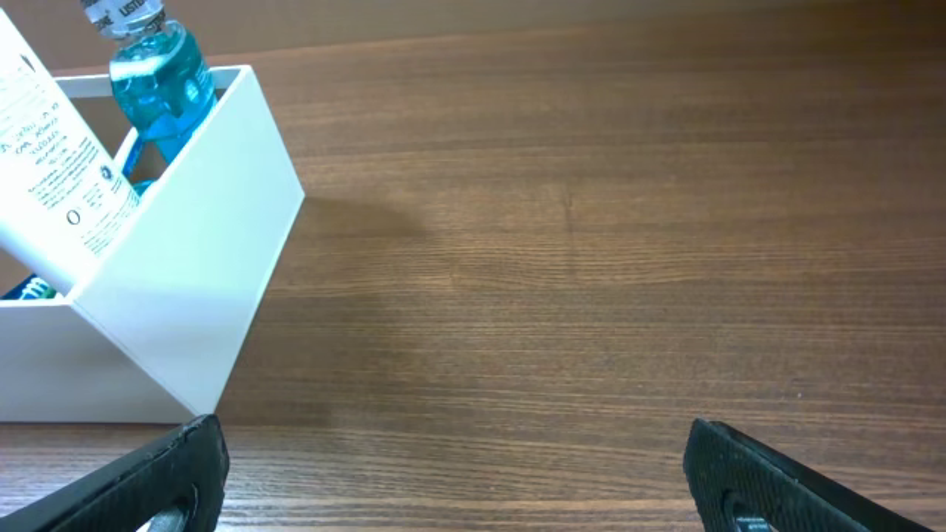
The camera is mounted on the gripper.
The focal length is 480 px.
Is the bottle at pixel (163, 82) leftward or rightward of the gripper? Answer in a sentence. Relative to the gripper, the bottle at pixel (163, 82) is on the left.
how about the bottle at pixel (163, 82), up or down from the gripper axis in the gripper cam? Answer in a sentence. To be aimed dead at the bottle at pixel (163, 82), I should move in my camera view up.
If the hand keeps moving straight where it points, how far until the fingertips are level with the bottle at pixel (163, 82)? [cm] Answer in a sentence. To be level with the bottle at pixel (163, 82), the gripper must still advance 17.1 cm.
